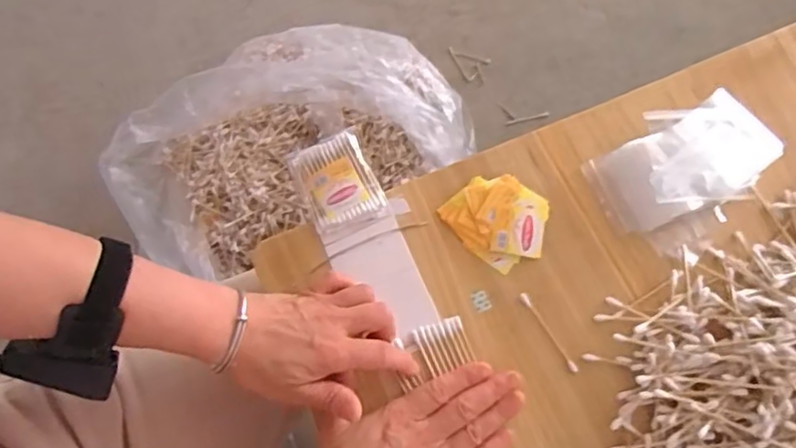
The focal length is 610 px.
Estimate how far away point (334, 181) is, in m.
0.484
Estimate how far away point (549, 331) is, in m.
0.452
